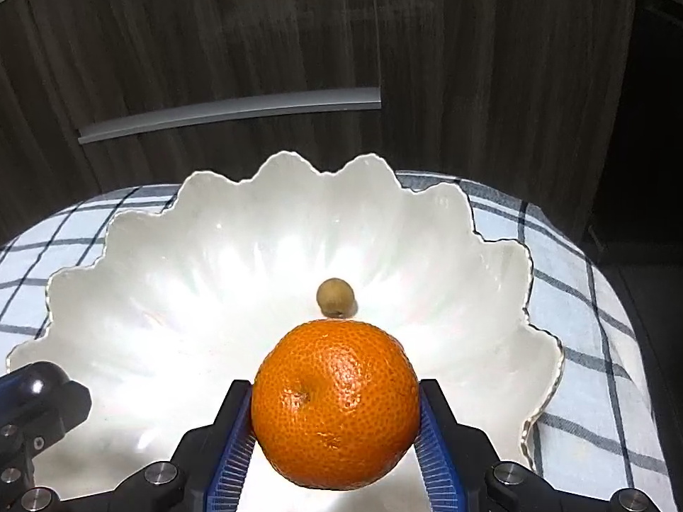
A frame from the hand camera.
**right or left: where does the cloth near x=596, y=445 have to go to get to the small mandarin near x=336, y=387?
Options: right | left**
left

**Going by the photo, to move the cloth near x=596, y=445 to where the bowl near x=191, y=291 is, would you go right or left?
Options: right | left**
left

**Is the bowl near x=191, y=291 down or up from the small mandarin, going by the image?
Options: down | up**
up

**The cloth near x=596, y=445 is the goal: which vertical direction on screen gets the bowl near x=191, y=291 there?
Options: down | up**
down

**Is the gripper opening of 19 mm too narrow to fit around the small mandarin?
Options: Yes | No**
Yes

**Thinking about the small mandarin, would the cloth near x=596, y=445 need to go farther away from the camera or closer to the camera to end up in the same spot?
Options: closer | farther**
closer

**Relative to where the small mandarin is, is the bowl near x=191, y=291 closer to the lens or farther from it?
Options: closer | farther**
farther

